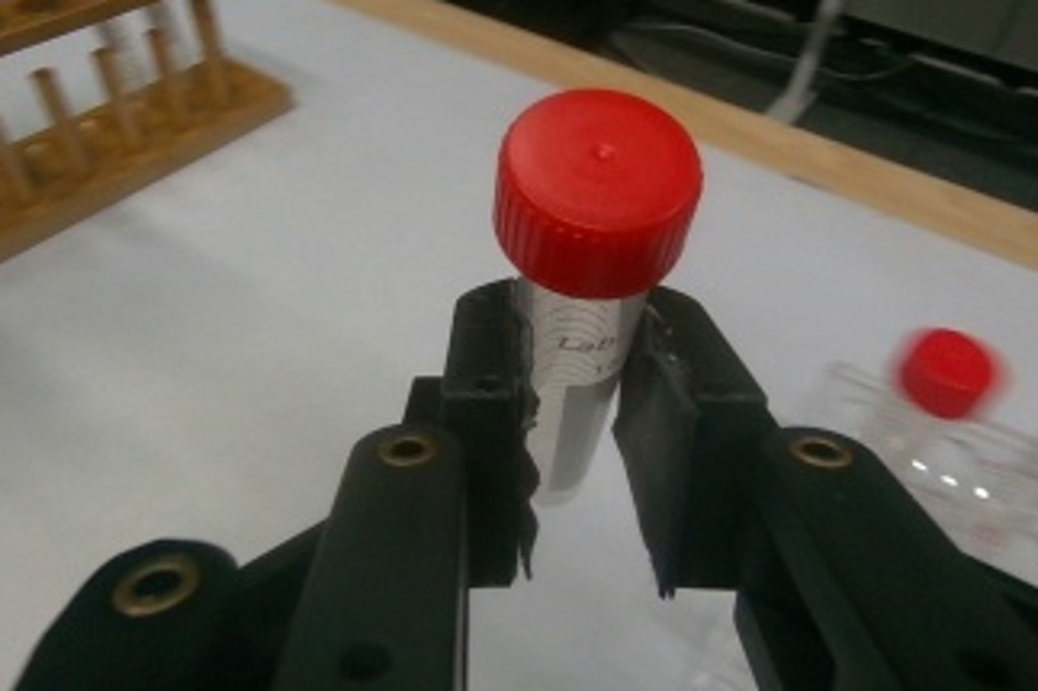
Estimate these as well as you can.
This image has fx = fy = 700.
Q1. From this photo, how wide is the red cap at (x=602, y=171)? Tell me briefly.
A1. Something like 2.0 cm.

